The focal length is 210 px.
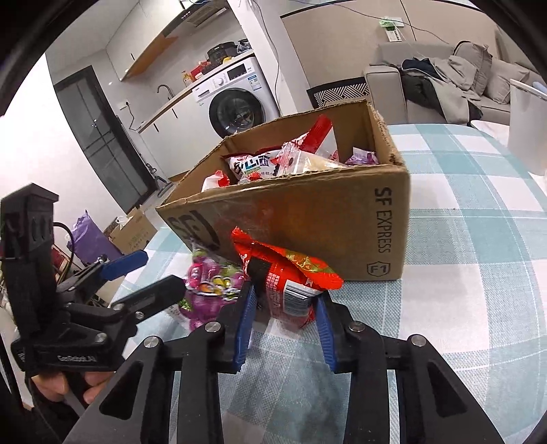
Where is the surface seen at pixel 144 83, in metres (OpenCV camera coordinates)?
(-1.988, -2.180, 1.882)

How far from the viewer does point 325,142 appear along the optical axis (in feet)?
0.618

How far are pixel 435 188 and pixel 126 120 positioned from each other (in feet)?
10.276

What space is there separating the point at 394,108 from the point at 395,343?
1.319 m

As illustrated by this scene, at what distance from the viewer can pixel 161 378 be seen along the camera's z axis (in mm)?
53

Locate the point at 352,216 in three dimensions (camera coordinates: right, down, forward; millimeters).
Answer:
(40, -11, 116)

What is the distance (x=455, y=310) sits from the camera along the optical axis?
11.5 cm

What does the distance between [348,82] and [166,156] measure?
7.524 feet

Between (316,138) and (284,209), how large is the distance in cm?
10.3

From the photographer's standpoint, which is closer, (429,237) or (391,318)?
(391,318)

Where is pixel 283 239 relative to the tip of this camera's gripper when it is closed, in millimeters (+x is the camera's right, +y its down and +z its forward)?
(-1, -34, 20)

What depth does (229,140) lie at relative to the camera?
0.885 ft

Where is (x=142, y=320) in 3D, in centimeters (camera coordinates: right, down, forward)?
(-8.4, 5.0, 9.7)

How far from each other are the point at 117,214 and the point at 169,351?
195.3 centimetres

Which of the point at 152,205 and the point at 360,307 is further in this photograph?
the point at 152,205

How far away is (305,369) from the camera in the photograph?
0.133 meters

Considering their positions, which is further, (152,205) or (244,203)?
(152,205)

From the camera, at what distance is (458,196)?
7.29 inches

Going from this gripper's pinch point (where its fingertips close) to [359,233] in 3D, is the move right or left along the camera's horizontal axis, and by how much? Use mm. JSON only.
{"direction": "right", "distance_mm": 46}

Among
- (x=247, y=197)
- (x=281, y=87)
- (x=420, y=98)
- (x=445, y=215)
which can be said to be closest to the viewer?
(x=247, y=197)

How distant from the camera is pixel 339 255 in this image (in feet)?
0.481

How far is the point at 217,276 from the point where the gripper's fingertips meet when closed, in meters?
0.065

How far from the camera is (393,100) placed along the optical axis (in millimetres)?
892

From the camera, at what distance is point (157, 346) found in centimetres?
6.1

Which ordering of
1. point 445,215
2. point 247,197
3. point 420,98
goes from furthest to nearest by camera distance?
point 420,98
point 445,215
point 247,197

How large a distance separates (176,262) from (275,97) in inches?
59.75

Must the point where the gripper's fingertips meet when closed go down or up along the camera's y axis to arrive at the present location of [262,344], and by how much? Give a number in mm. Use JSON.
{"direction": "down", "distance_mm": 55}
